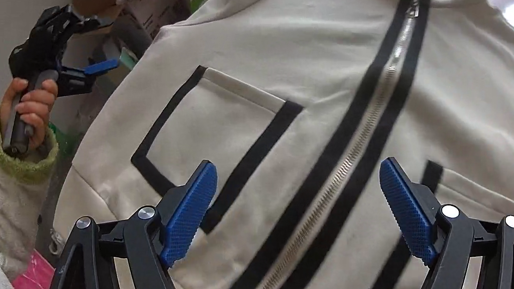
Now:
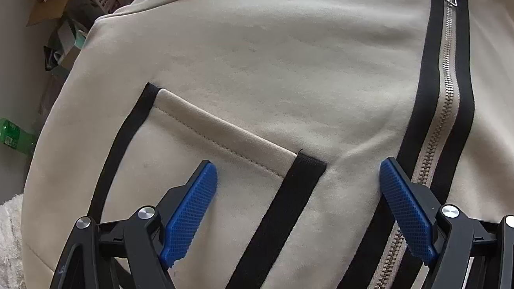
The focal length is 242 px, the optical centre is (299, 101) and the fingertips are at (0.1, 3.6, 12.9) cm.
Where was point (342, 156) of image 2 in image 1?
[313, 103]
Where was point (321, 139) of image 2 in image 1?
[300, 94]
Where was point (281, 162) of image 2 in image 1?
[275, 105]
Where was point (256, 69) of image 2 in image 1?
[266, 58]
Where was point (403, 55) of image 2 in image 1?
[363, 49]
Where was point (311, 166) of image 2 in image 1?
[293, 107]
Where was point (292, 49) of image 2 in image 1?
[290, 48]
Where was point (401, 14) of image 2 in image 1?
[367, 25]
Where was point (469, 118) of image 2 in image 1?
[407, 85]
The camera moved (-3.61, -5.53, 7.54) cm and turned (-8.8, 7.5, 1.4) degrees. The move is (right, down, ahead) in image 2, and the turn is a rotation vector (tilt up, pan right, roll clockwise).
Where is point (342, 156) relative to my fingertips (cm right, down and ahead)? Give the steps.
Same point in image 1: (313, 103)
Lens distortion: small
Without the rotation = (313, 103) rotated by (8.8, -7.5, -1.4) degrees = (281, 66)
Shift in y = 66 − 156 = -90 px
Pixels from centre = 66 − 101 = -35 px
Depth = (focal length × move down − pixels from centre × move ahead) ÷ shift = (242 × (-5.53) − (-35) × 7.54) ÷ (-90) = (-1338.26 − (-263.9)) ÷ (-90) = -1074.36 ÷ (-90) = 11.9 cm
Right of the camera = (x − centre x) × depth ÷ focal length = (342 − 299) × 11.9 ÷ 242 = 2.1 cm
Down from the camera = (y − centre y) × depth ÷ focal length = (156 − 101) × 11.9 ÷ 242 = 2.7 cm
Offset = (right, down, depth) − fingertips = (2.1, 2.7, 11.9) − (0.1, 3.6, 12.9) = (2.0, -0.9, -1.0) cm
If I closed now, would that point be between the fingertips? maybe
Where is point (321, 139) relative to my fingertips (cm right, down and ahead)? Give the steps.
Same point in image 1: (300, 94)
Lens distortion: small
Without the rotation = (300, 94) rotated by (8.8, -7.5, -1.4) degrees = (267, 56)
Shift in y = 56 − 139 = -83 px
Pixels from centre = 56 − 101 = -45 px
Depth = (focal length × move down − pixels from centre × move ahead) ÷ shift = (242 × (-5.53) − (-45) × 7.54) ÷ (-83) = (-1338.26 − (-339.3)) ÷ (-83) = -998.96 ÷ (-83) = 12.0 cm
Right of the camera = (x − centre x) × depth ÷ focal length = (321 − 299) × 12.0 ÷ 242 = 1.1 cm
Down from the camera = (y − centre y) × depth ÷ focal length = (139 − 101) × 12.0 ÷ 242 = 1.9 cm
Offset = (right, down, depth) − fingertips = (1.1, 1.9, 12.0) − (0.1, 3.6, 12.9) = (1.0, -1.7, -0.9) cm
If I closed now, would that point be between the fingertips? no
